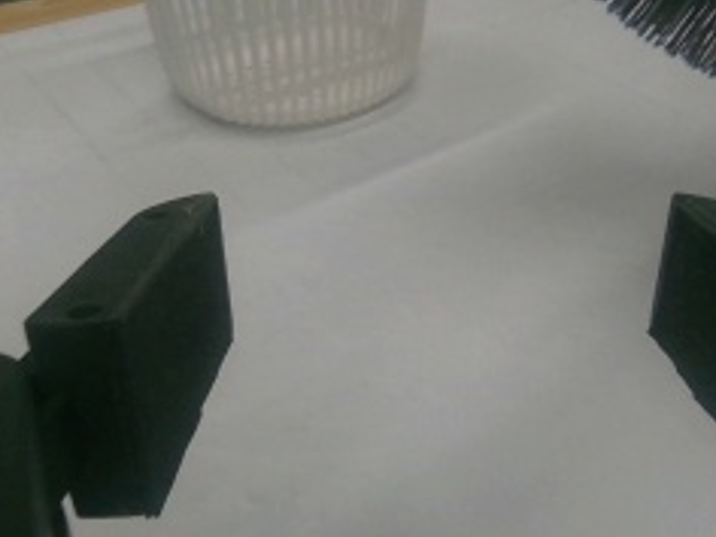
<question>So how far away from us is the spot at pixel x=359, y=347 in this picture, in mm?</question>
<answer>Roughly 208 mm.</answer>
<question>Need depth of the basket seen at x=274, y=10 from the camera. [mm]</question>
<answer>Roughly 263 mm.</answer>
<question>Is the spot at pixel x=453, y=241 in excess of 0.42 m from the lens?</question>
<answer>No.</answer>
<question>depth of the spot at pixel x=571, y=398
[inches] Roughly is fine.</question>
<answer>Roughly 8 in.</answer>
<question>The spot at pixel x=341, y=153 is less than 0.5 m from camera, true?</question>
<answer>Yes.</answer>
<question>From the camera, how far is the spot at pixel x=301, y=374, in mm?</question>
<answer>Roughly 200 mm.</answer>
